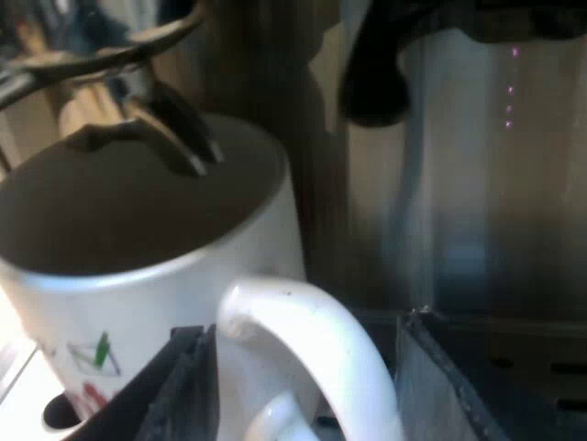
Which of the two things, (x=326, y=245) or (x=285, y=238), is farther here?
(x=326, y=245)

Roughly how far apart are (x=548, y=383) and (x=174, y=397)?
0.151m

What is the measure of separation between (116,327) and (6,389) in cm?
12.2

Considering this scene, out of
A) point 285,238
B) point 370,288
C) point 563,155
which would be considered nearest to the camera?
point 285,238

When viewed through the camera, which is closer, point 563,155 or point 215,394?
point 215,394

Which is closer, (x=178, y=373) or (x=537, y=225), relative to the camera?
(x=178, y=373)

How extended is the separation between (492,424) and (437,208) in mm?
126

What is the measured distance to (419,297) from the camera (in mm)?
222

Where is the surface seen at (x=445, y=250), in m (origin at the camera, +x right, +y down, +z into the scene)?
(0.053, 0.007, 0.207)

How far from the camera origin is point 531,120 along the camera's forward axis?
176 millimetres

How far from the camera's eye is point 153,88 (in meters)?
0.127

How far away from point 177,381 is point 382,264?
5.13 inches

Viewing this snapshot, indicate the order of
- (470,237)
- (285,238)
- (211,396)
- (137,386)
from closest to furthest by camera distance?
(137,386) < (211,396) < (285,238) < (470,237)

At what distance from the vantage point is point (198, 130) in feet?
0.453

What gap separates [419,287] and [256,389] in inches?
3.45

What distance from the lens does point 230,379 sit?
14.9cm

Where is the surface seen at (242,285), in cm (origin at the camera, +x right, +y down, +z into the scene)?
(-1.4, 1.3, 13.7)

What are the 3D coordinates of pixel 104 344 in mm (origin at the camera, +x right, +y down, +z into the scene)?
(-47, 27, 134)

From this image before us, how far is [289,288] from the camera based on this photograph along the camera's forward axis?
0.136m

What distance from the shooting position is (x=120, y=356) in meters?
0.136

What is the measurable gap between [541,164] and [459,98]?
0.035 metres

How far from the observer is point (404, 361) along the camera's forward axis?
0.117 m

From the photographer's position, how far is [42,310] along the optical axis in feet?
0.435
